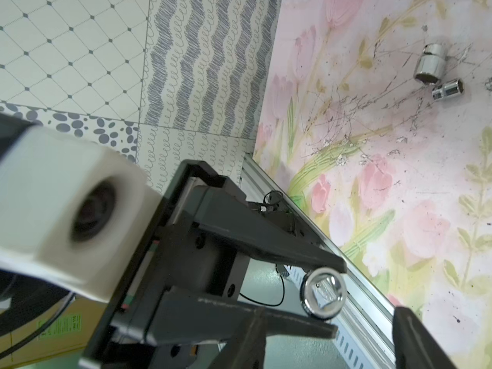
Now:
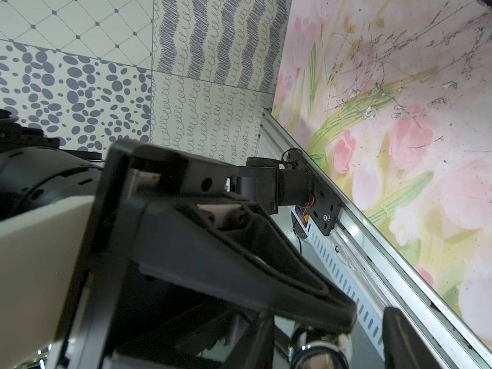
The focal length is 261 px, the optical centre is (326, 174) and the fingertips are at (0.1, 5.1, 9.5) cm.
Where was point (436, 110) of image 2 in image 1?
[393, 159]
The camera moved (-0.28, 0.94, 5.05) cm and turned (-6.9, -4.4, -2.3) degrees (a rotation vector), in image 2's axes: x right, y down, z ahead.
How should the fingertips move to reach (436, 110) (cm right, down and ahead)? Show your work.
In image 1: (393, 159)
Lens distortion: small, but non-square pixels can throw off triangulation
Estimated depth ~ 28.7 cm
Right of the camera ~ 12.2 cm
Down from the camera ~ -6.6 cm
Offset = (right, down, depth) - fingertips = (12.2, -6.6, 28.7) - (0.1, 5.1, 9.5) = (12.1, -11.7, 19.2) cm
Between the fingers? no
